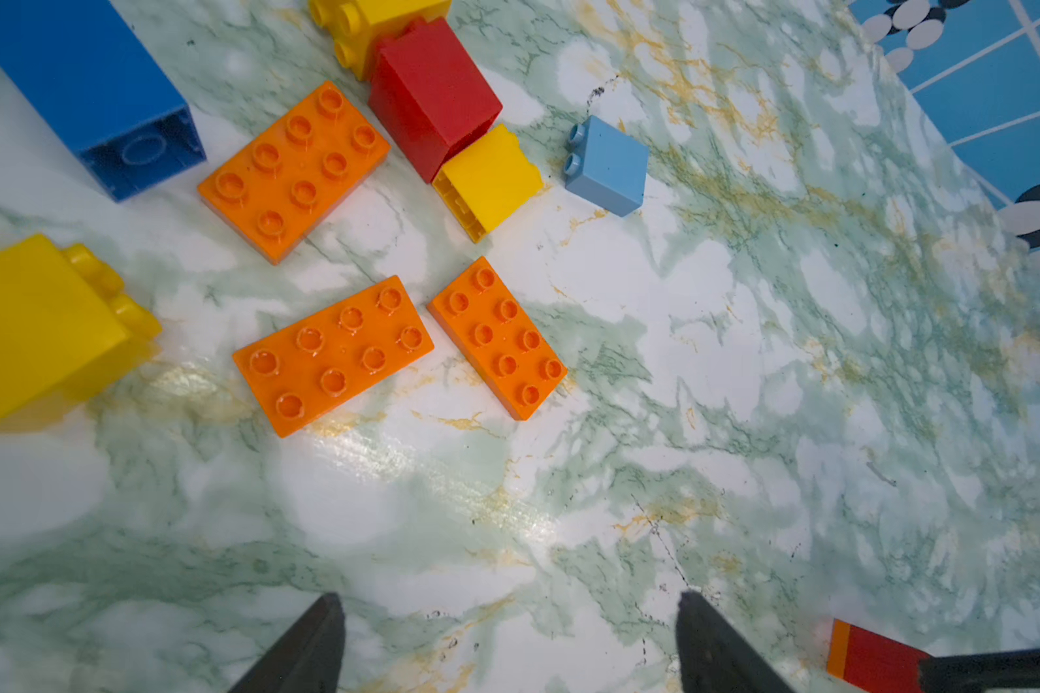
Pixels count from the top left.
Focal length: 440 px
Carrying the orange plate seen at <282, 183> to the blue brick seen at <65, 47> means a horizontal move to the left in the frame.
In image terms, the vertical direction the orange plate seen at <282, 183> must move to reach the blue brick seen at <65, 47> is up.
